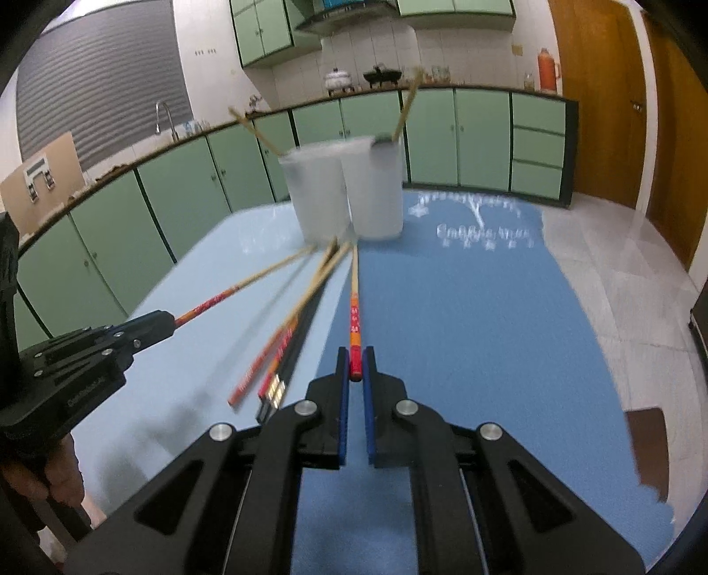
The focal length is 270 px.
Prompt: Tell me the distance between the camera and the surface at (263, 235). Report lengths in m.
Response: 0.418

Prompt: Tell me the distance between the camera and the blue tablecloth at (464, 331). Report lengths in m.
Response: 0.211

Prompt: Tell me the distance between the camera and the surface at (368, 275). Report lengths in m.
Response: 0.291

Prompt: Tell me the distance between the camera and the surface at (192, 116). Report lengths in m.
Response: 1.570

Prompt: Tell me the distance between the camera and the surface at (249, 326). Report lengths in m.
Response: 0.257

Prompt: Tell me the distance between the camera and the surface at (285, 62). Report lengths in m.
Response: 1.979

